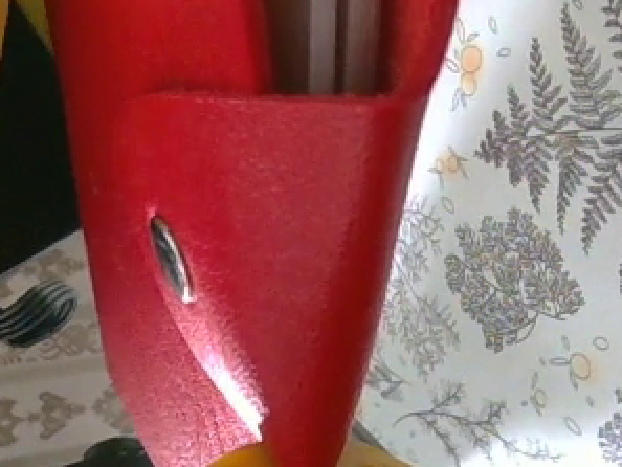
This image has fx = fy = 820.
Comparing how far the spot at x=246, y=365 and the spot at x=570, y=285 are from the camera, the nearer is the spot at x=246, y=365.
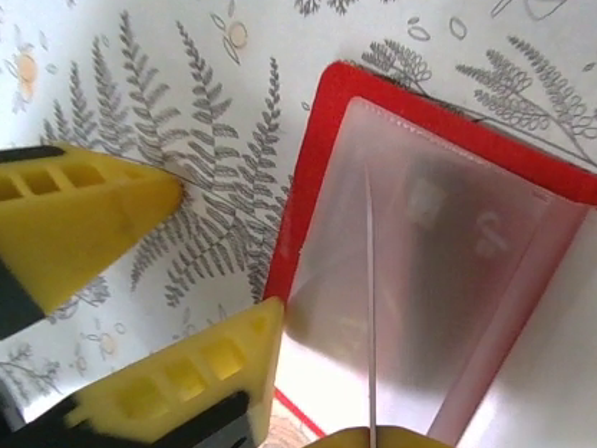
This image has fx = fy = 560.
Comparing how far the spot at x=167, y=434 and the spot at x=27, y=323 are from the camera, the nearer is the spot at x=167, y=434.
